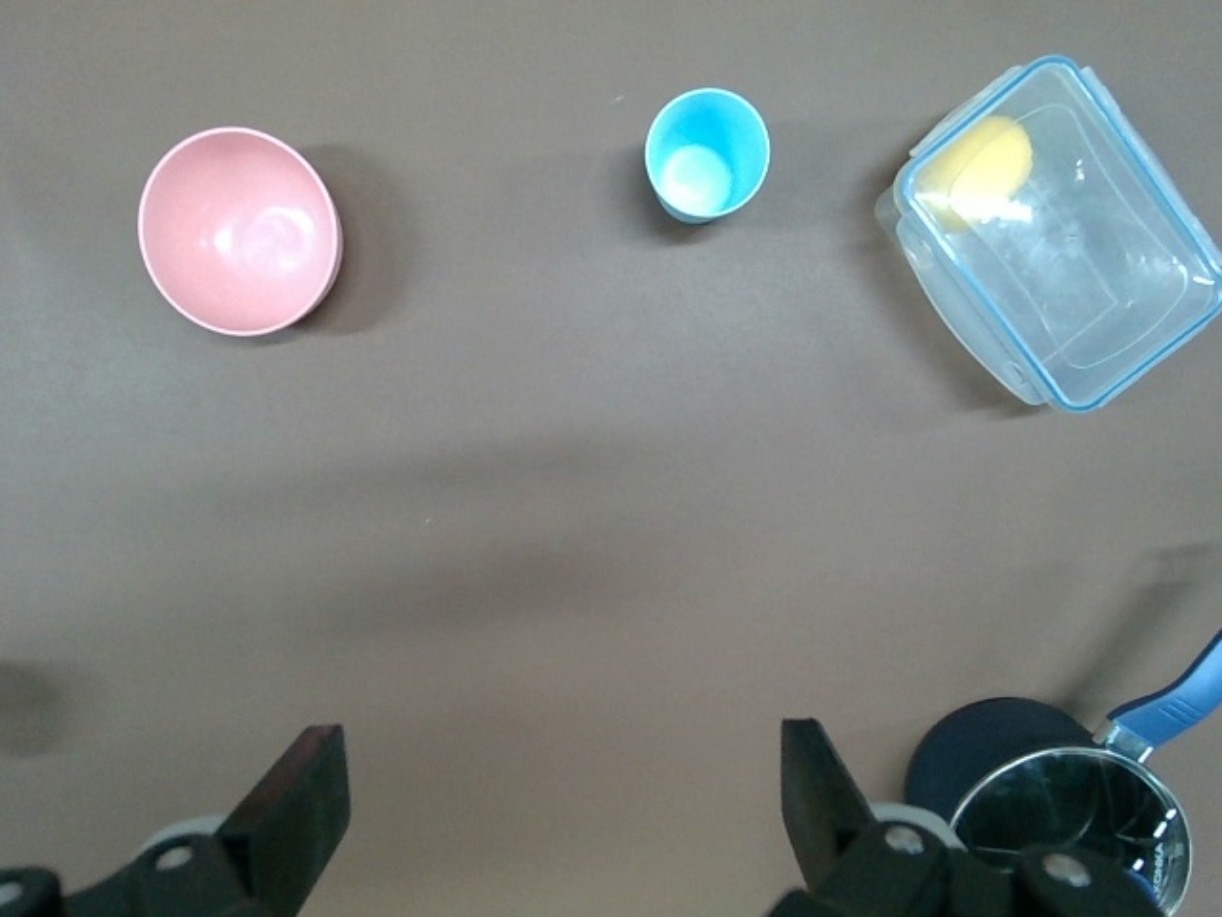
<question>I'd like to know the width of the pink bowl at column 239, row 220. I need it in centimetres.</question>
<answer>13.3</answer>
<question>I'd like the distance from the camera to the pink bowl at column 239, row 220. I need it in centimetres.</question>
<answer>52.1</answer>
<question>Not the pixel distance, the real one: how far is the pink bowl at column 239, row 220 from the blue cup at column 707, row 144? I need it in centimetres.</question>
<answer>33.5</answer>
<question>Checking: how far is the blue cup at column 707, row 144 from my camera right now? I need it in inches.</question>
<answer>20.3</answer>
